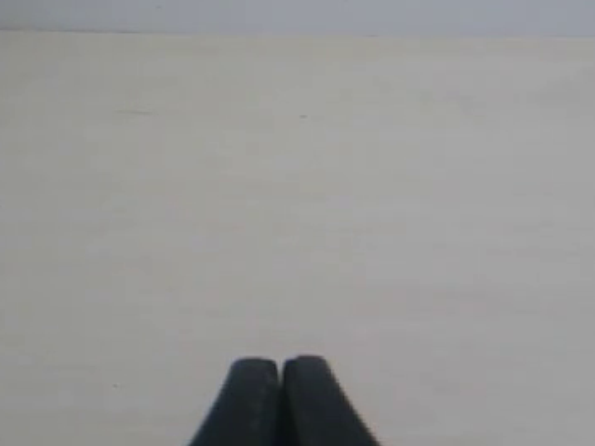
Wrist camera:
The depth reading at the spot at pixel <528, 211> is 492mm.
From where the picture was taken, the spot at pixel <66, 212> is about 459mm away.
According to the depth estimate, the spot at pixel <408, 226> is 472mm from the camera.
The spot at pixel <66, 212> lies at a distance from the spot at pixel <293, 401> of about 381mm.
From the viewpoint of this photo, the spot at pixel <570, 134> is 575mm away.
